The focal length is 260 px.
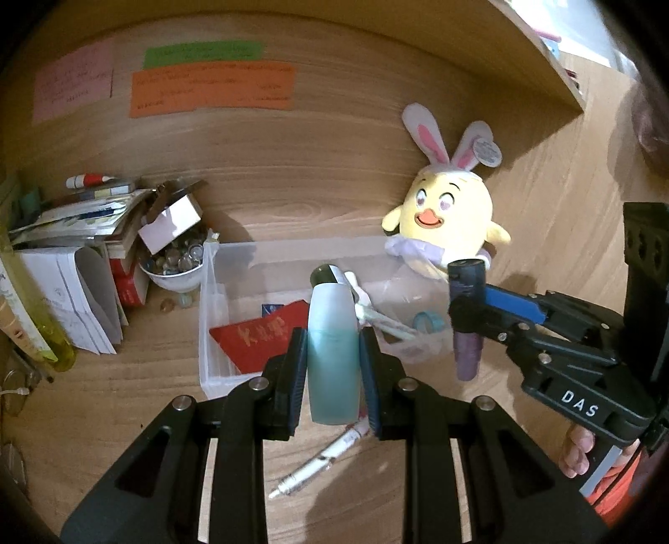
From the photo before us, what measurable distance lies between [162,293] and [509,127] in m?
0.572

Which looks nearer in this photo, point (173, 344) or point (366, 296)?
point (173, 344)

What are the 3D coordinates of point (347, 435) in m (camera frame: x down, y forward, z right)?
(0.137, 0.182, 0.011)

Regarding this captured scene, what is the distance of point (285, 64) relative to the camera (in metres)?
0.236

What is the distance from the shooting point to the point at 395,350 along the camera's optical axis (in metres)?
0.193

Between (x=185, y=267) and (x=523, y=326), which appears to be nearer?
(x=523, y=326)

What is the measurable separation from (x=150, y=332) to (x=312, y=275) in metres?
0.210

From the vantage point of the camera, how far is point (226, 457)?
47mm

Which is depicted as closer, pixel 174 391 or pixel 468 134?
pixel 174 391

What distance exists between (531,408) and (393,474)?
0.210 meters

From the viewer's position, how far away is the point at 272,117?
279 mm

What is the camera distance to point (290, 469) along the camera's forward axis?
0.533 feet

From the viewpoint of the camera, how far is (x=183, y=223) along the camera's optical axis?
0.243 meters

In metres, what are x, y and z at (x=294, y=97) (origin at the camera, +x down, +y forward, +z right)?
(-0.221, 0.271, -0.051)

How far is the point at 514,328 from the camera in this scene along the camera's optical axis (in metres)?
0.107

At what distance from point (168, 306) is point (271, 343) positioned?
6.23 inches

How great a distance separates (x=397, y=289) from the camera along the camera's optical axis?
36.7cm

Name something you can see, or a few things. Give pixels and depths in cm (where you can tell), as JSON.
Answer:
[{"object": "yellow chick plush", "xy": [443, 221], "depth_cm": 33.2}, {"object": "red booklet", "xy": [255, 339], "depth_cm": 20.1}, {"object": "white pen", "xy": [322, 456], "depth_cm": 16.6}, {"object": "clear plastic bin", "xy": [206, 318]}, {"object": "pale teal bottle", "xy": [333, 351], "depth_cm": 11.1}]
